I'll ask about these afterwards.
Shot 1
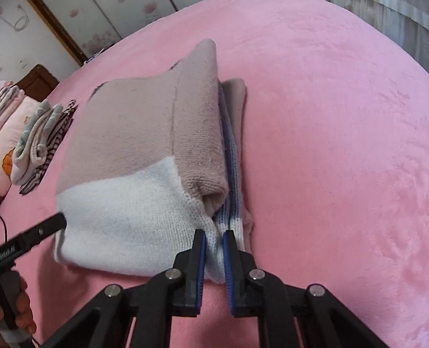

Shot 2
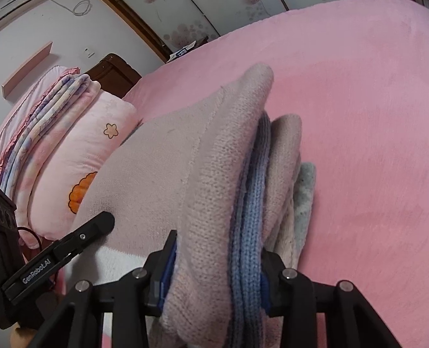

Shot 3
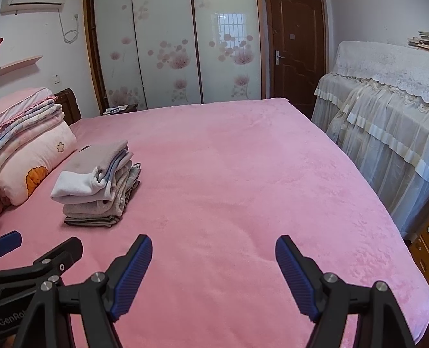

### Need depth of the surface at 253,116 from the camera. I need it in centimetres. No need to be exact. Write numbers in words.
One hundred seventeen centimetres.

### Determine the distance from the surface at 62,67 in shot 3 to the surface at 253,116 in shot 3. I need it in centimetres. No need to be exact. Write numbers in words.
Two hundred four centimetres.

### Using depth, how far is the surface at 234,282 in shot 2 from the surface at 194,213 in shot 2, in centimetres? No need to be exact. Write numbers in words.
Three centimetres.

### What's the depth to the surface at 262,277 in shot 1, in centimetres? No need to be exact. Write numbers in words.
Seven centimetres.

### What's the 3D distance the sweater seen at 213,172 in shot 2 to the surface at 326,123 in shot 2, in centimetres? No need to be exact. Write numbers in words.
Twenty-six centimetres.

